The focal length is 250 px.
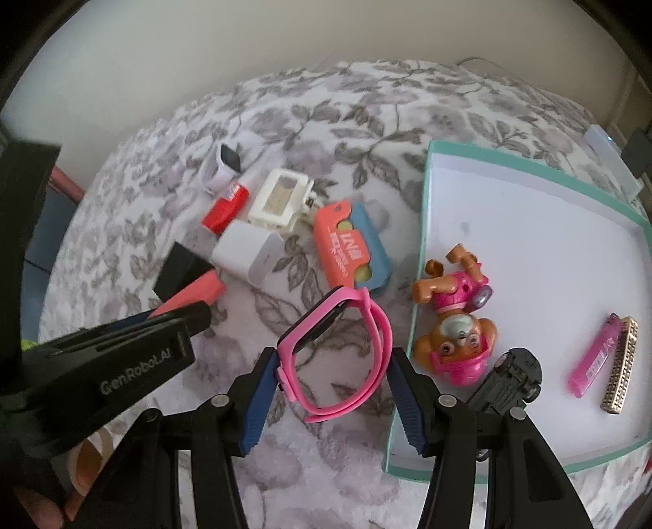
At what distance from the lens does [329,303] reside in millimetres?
115

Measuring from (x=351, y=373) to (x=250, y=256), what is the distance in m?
0.105

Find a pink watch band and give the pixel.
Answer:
[338, 346]

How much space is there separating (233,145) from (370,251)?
0.235 m

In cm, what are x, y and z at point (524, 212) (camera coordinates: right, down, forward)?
(16.2, -6.2, 15.6)

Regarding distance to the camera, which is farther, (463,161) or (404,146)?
(404,146)

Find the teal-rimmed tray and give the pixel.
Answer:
[426, 227]

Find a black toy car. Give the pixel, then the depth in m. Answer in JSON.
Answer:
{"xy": [509, 378], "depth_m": 0.107}

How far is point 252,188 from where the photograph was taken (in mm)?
224

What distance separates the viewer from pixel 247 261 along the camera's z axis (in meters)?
0.169

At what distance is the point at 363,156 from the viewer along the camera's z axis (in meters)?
0.203

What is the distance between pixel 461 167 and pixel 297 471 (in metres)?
0.270

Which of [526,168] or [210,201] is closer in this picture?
[526,168]

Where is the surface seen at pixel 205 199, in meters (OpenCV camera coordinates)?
(-0.139, -0.098, 0.244)

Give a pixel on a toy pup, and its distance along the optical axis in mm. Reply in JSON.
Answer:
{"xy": [456, 325], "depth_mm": 114}

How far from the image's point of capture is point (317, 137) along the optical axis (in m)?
0.235

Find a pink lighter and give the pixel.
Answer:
[595, 354]

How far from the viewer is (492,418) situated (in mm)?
65

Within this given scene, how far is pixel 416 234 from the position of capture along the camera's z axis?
0.575 feet

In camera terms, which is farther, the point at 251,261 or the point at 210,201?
the point at 210,201

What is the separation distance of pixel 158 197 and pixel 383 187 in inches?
11.84

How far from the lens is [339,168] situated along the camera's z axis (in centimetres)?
21.1
